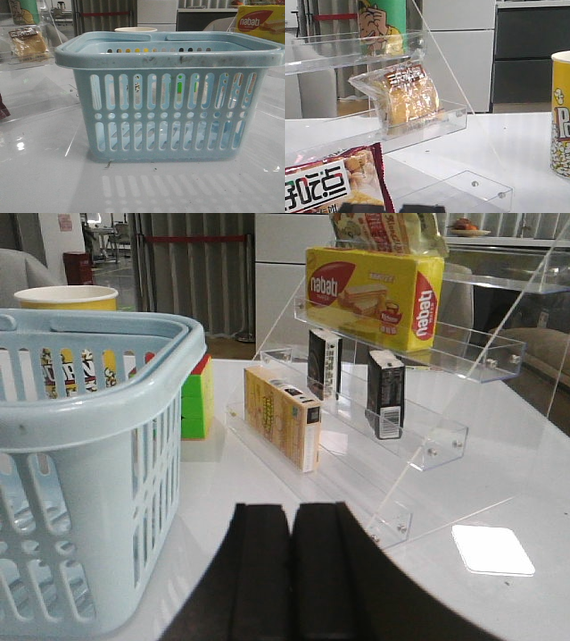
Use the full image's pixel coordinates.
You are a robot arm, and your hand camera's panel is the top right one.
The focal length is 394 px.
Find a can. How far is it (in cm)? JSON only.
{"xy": [381, 12], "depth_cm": 50.5}
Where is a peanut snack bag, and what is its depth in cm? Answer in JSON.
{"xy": [316, 201], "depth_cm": 35.7}
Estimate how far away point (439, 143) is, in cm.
76.3
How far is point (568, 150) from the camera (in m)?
0.582
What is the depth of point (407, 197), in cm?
56.2
